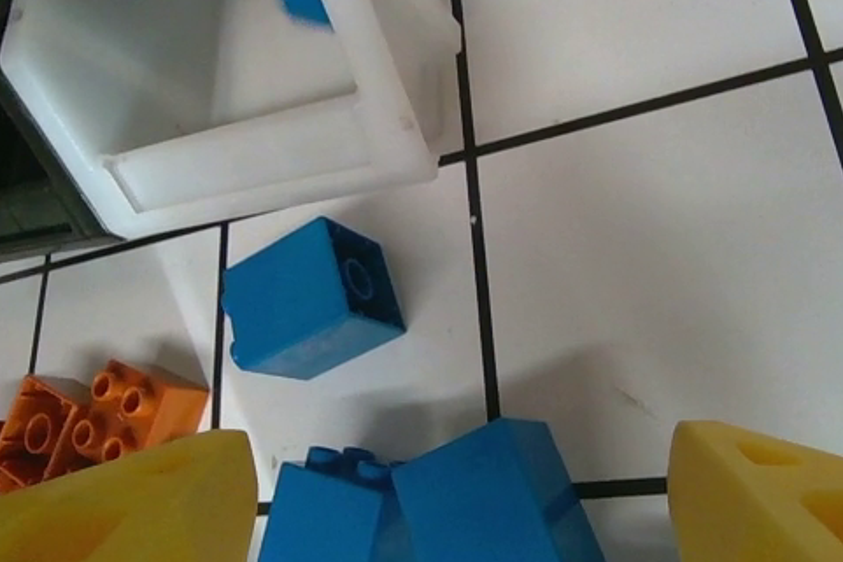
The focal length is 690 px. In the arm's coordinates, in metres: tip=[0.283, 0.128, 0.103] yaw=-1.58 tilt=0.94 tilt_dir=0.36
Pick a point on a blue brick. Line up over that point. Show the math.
Blue brick: pixel (335, 561)
Spot straight below the gripper: (623, 475)
Error right in the picture ≈ -0.063 m
Error up in the picture ≈ -0.019 m
Picture right, in the arm's axes = (cos(yaw), sin(yaw)) = (cos(-1.58), sin(-1.58)) = (-0.009, -1.000)
Picture up, in the arm's axes = (-sin(yaw), cos(yaw)) = (1.000, -0.009)
Move = error right × picture right + error up × picture up = -0.063 × (-0.009, -1.000) + (-0.019) × (1.000, -0.009) = (-0.018, 0.063) m
New position = tip + move = (0.283, 0.128) + (-0.018, 0.063) = (0.265, 0.191) m
Length of the move = √((-0.018)² + 0.063²) = 0.066 m
Lined up to begin with (within 0.02 m)? 0.066 ≥ 0.02, so no
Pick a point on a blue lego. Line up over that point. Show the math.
Blue lego: pixel (309, 302)
Spot straight below the gripper: (623, 475)
Error right in the picture ≈ -0.073 m
Error up in the picture ≈ 0.045 m
Picture right, in the arm's axes = (cos(yaw), sin(yaw)) = (cos(-1.58), sin(-1.58)) = (-0.009, -1.000)
Picture up, in the arm's axes = (-sin(yaw), cos(yaw)) = (1.000, -0.009)
Move = error right × picture right + error up × picture up = -0.073 × (-0.009, -1.000) + 0.045 × (1.000, -0.009) = (0.046, 0.073) m
New position = tip + move = (0.283, 0.128) + (0.046, 0.073) = (0.329, 0.201) m
Length of the move = √(0.046² + 0.073²) = 0.086 m
Lined up to begin with (within 0.02 m)? 0.086 ≥ 0.02, so no
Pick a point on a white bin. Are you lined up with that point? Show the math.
White bin: pixel (191, 105)
Spot straight below the gripper: (623, 475)
Error right in the picture ≈ -0.146 m
Error up in the picture ≈ 0.135 m
Picture right, in the arm's axes = (cos(yaw), sin(yaw)) = (cos(-1.58), sin(-1.58)) = (-0.009, -1.000)
Picture up, in the arm's axes = (-sin(yaw), cos(yaw)) = (1.000, -0.009)
Move = error right × picture right + error up × picture up = -0.146 × (-0.009, -1.000) + 0.135 × (1.000, -0.009) = (0.136, 0.145) m
New position = tip + move = (0.283, 0.128) + (0.136, 0.145) = (0.419, 0.273) m
Length of the move = √(0.136² + 0.145²) = 0.199 m
Lined up (within 0.02 m)? 0.199 ≥ 0.02, so no
